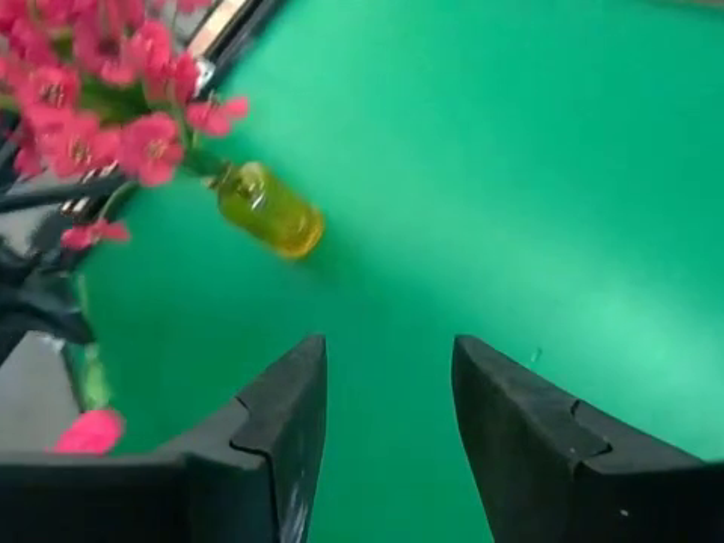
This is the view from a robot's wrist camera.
The side of the gripper that the yellow vase located at column 258, row 204 is on is the left.
In camera coordinates, the yellow vase located at column 258, row 204 has a depth of 45.3 centimeters.
